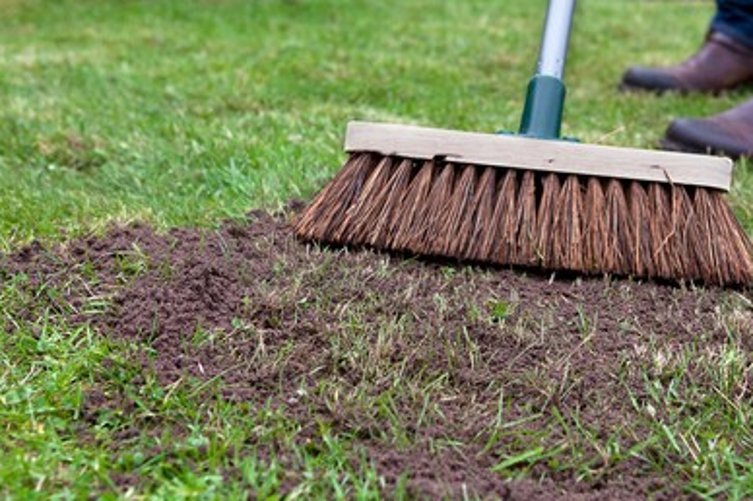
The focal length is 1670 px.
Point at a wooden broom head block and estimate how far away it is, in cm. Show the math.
Position in the image: (538, 154)
Opposite edges: (344, 138), (728, 173)
Apparent size = sqrt((728 - 344)**2 + (173 - 138)**2) = 386 px
Real size ~ 34.1 cm
Distance from the camera = focal length * real size / apparent size = 1670 * 34.1 / 386 = 147.5 cm
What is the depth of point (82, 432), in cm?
120.0
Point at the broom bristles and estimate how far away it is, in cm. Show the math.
Position in the image: (532, 218)
Opposite edges: (315, 199), (750, 245)
Apparent size = sqrt((750 - 315)**2 + (245 - 199)**2) = 437 px
Real size ~ 38.4 cm
Distance from the camera = focal length * real size / apparent size = 1670 * 38.4 / 437 = 146.7 cm
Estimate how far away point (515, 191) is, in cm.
148.3
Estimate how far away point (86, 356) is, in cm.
127.0
